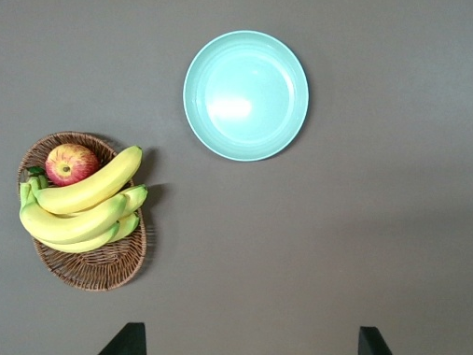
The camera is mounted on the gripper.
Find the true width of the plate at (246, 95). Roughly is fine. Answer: 0.20 m.
